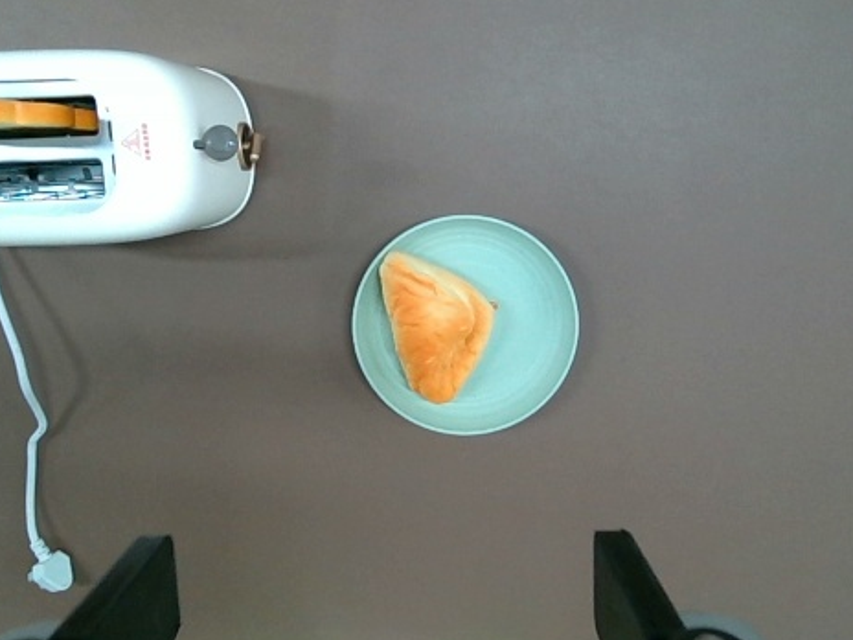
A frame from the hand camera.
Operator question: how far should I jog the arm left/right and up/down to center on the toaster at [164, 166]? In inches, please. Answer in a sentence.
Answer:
The gripper is lined up with the toaster once it moves 6.8 inches to the left and 3.5 inches up.
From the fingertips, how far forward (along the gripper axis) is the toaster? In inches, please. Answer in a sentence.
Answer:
The gripper's remaining advance to be level with the toaster is 13.0 inches.
